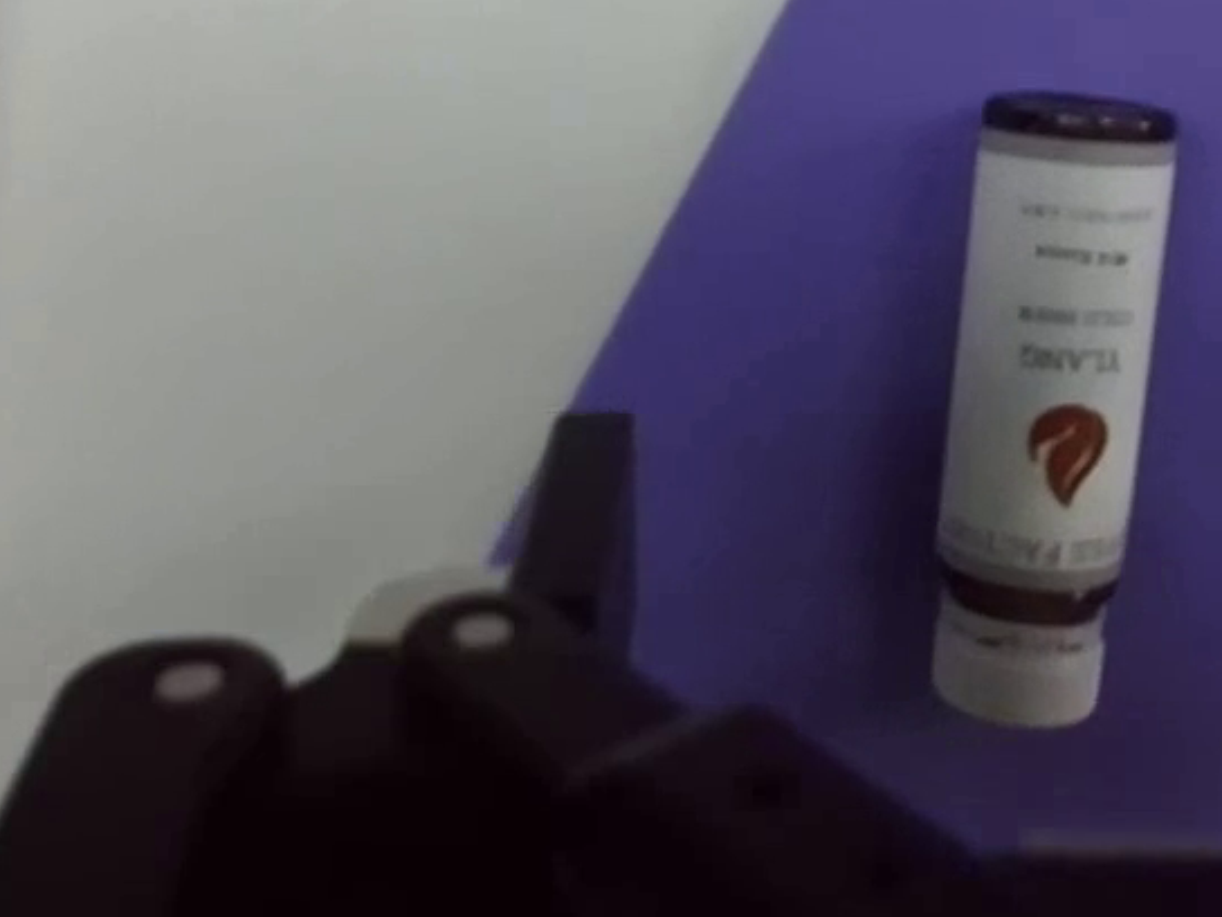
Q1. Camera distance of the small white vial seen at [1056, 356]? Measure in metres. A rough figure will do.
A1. I'd estimate 0.20 metres.

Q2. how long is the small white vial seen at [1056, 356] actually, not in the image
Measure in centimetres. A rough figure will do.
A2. around 8 centimetres

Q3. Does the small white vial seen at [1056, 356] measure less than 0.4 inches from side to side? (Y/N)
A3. N

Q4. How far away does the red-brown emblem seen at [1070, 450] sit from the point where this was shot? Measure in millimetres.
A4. Depth: 198 millimetres.

